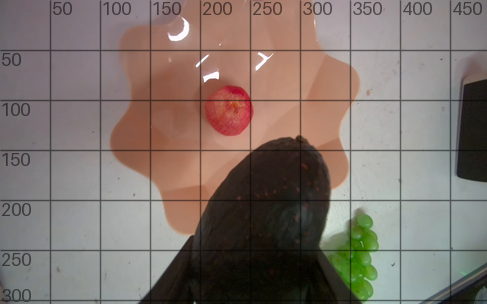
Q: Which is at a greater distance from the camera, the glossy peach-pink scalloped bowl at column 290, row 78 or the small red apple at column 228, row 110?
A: the glossy peach-pink scalloped bowl
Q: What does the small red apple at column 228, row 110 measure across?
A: 2.2 in
